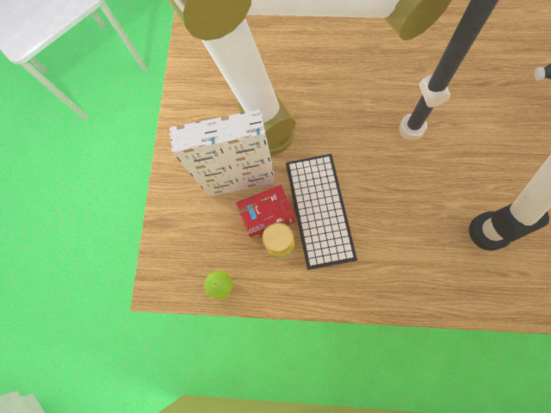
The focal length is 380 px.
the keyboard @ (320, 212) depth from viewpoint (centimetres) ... 99.4
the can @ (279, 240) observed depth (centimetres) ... 88.5
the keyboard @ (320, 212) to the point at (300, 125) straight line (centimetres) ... 27.1
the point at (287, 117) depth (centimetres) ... 93.2
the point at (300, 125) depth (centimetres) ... 108.2
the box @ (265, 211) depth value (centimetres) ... 94.3
